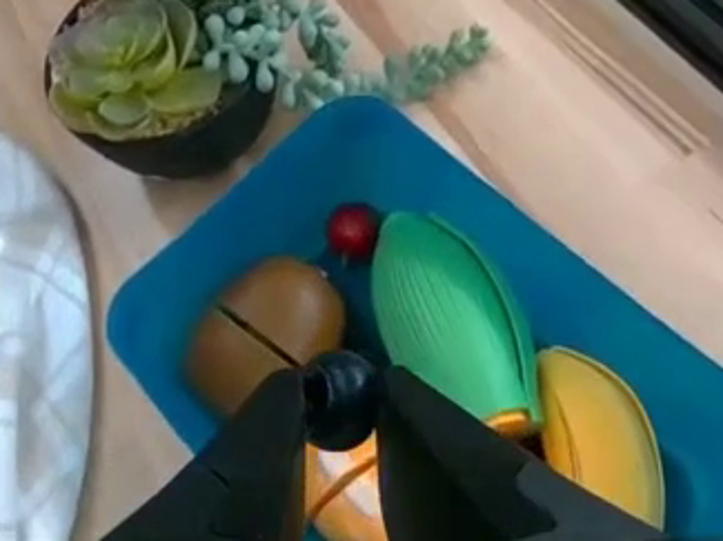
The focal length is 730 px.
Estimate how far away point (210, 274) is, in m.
0.270
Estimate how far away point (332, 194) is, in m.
0.288
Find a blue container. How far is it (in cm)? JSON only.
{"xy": [357, 159], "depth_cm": 27.7}
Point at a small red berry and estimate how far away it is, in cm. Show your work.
Location: (350, 230)
Edge pixels: (353, 203), (353, 259)
Span in the image = 259 − 203 = 56 px
Real span ≈ 2.2 cm
Distance from the camera = focal length × real span ÷ span in the image = 730 × 2.2 ÷ 56 = 28.7 cm
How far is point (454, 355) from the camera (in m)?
0.233
